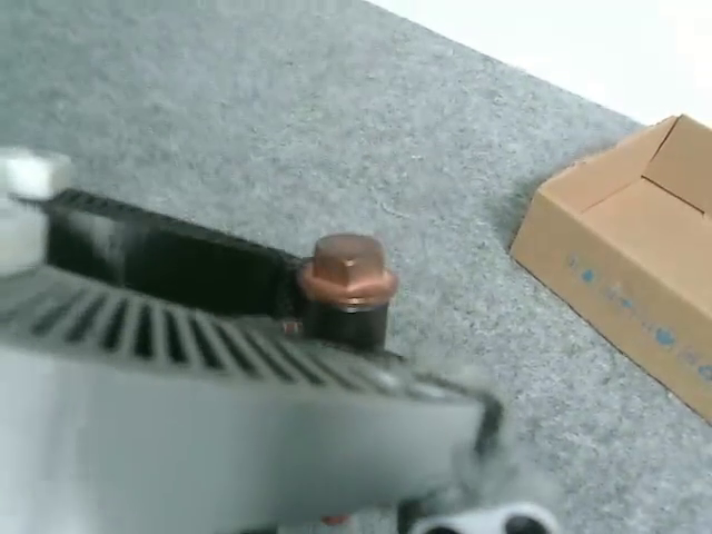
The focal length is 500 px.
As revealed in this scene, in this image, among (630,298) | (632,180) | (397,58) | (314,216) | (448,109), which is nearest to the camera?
(630,298)

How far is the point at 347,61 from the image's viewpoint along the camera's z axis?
431mm

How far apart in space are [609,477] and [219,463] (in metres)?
0.21

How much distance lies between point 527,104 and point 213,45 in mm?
268

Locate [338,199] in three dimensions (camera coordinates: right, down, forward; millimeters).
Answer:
(-19, -42, 311)

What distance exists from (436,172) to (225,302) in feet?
0.83

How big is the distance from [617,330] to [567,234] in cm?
5.5

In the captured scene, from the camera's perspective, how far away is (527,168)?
35.5cm

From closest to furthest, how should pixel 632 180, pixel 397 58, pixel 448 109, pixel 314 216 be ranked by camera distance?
pixel 314 216, pixel 632 180, pixel 448 109, pixel 397 58

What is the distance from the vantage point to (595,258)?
0.806 ft

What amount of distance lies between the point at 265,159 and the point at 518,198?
0.17m

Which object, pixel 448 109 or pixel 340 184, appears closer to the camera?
pixel 340 184

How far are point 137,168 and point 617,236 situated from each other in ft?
0.98

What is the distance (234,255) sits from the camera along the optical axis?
0.382 feet

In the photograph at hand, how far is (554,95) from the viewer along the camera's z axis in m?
0.43

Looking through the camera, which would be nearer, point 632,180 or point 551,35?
point 632,180

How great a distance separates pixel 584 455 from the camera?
218mm

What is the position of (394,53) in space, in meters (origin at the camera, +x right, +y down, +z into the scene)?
(0.022, -0.190, 0.449)

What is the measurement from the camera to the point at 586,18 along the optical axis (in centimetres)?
40.1

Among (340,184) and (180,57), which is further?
(180,57)

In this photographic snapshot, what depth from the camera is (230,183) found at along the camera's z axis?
0.31 meters

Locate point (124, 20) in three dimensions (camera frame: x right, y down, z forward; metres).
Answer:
(-0.215, -0.215, 0.439)

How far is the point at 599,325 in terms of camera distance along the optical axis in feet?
0.86
